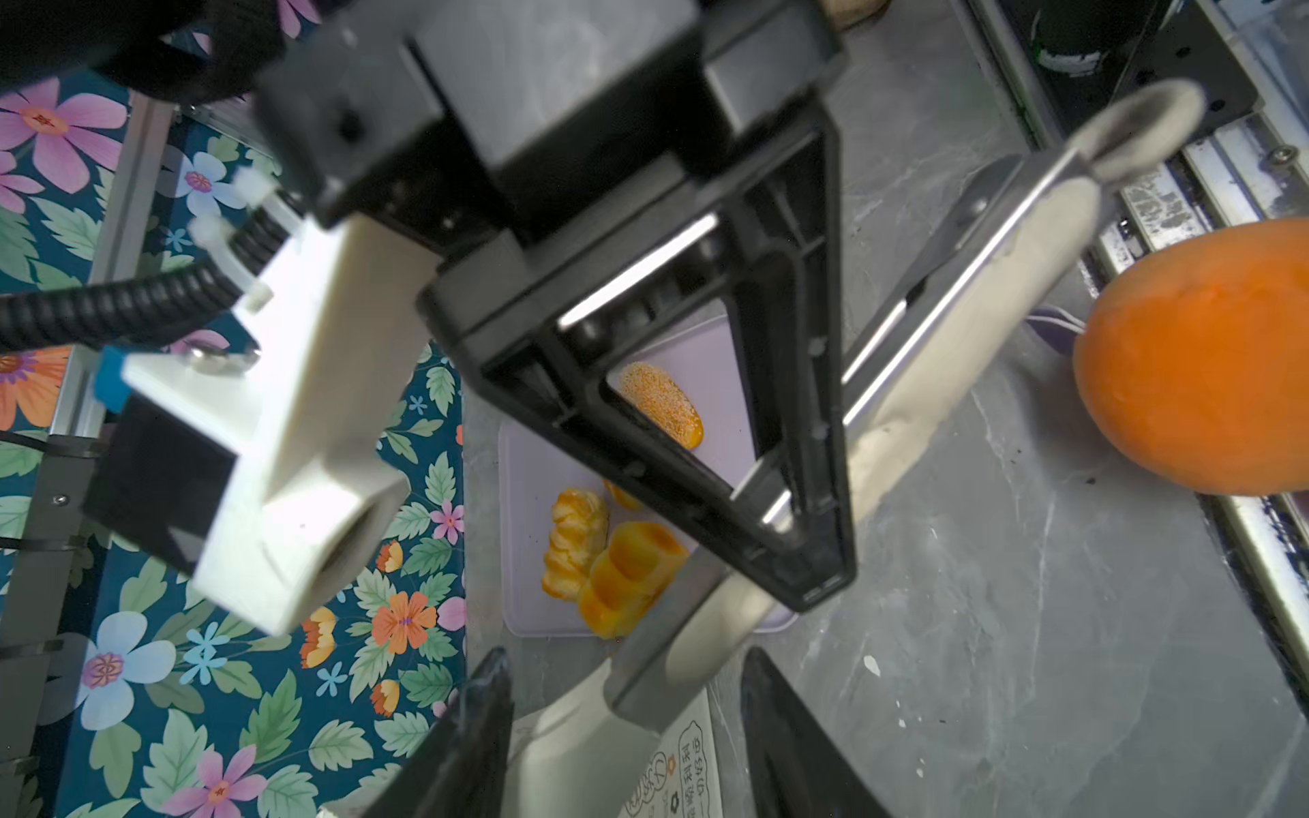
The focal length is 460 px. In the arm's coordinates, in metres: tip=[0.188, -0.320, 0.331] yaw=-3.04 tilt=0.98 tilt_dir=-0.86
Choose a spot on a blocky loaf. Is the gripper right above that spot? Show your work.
Blocky loaf: at (631, 585)
Spot straight below the gripper: (638, 673)
Gap right in the picture ~ -0.198 m
Gap up in the picture ~ 0.000 m
Picture right, in the arm's axes = (cos(yaw), sin(yaw)) = (cos(-3.04), sin(-3.04)) = (-0.995, -0.101)
Picture up, in the arm's axes = (-sin(yaw), cos(yaw)) = (0.101, -0.995)
Move = gap right * picture right + gap up * picture up = -0.198 * (-0.995, -0.101) + 0.000 * (0.101, -0.995) = (0.197, 0.020) m
Goal = tip + move = (0.188, -0.320) + (0.197, 0.020) = (0.385, -0.300) m
Length of the move = sqrt(0.197**2 + 0.020**2) = 0.198 m
Lined up (within 0.02 m)? 0.198 >= 0.02, so no
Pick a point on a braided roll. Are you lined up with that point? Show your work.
Braided roll: at (577, 542)
Spot straight below the gripper: (638, 673)
Gap right in the picture ~ -0.291 m
Gap up in the picture ~ 0.036 m
Picture right, in the arm's axes = (cos(yaw), sin(yaw)) = (cos(-3.04), sin(-3.04)) = (-0.995, -0.101)
Picture up, in the arm's axes = (-sin(yaw), cos(yaw)) = (0.101, -0.995)
Move = gap right * picture right + gap up * picture up = -0.291 * (-0.995, -0.101) + 0.036 * (0.101, -0.995) = (0.293, -0.006) m
Goal = tip + move = (0.188, -0.320) + (0.293, -0.006) = (0.481, -0.326) m
Length of the move = sqrt(0.293**2 + (-0.006)**2) = 0.293 m
Lined up (within 0.02 m)? 0.293 >= 0.02, so no
